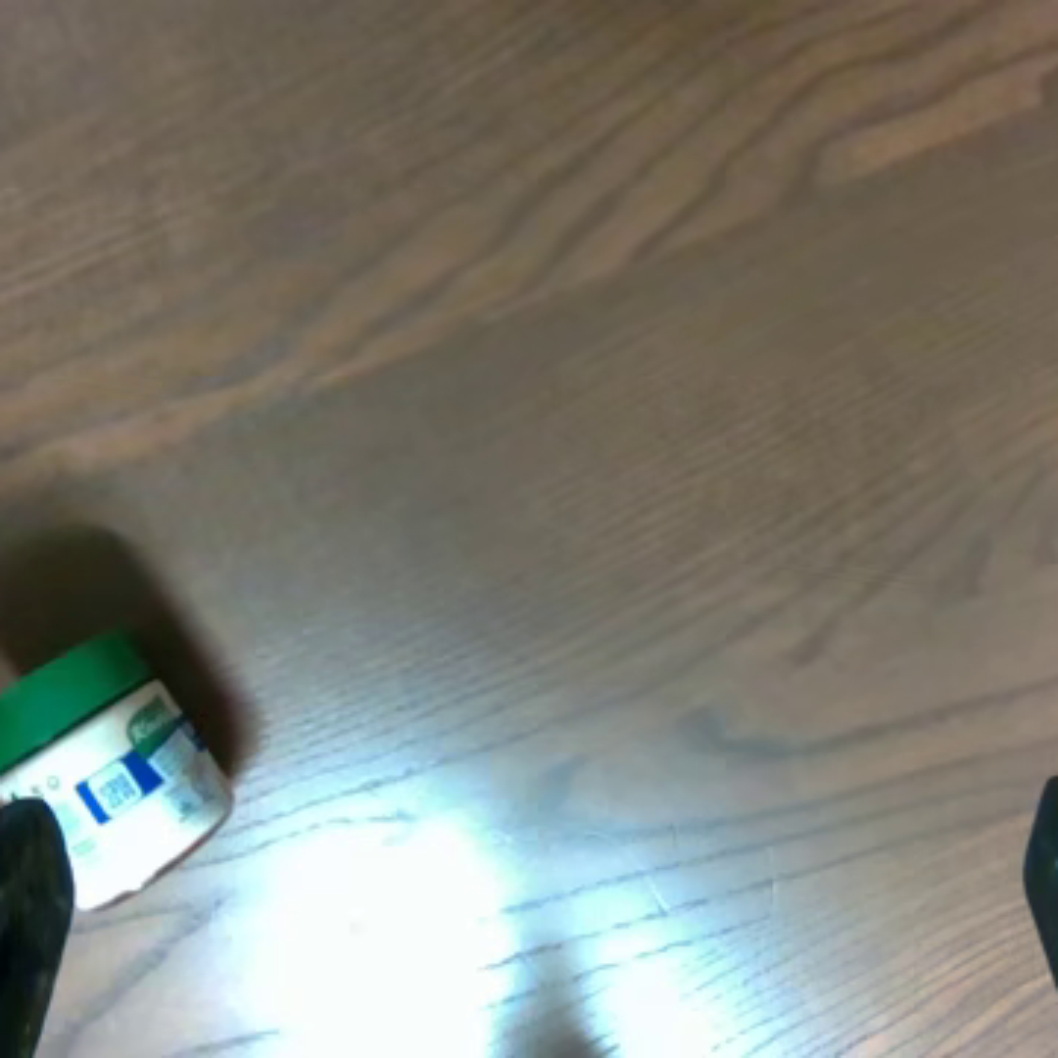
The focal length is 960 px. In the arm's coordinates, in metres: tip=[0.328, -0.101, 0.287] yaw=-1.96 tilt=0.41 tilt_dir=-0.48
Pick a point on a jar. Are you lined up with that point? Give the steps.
Jar: pixel (83, 739)
Going straight down, the gripper lands at: (505, 594)
Error right in the picture ≈ -0.144 m
Error up in the picture ≈ -0.043 m
Picture right, in the arm's axes = (cos(yaw), sin(yaw)) = (cos(-1.96), sin(-1.96)) = (-0.379, -0.925)
Picture up, in the arm's axes = (-sin(yaw), cos(yaw)) = (0.925, -0.379)
Move = error right × picture right + error up × picture up = -0.144 × (-0.379, -0.925) + (-0.043) × (0.925, -0.379) = (0.015, 0.149) m
Goal = tip + move = (0.328, -0.101) + (0.015, 0.149) = (0.343, 0.048) m
Distance to move = √(0.015² + 0.149²) = 0.150 m
Lined up (within 0.02 m)? 0.150 ≥ 0.02, so no
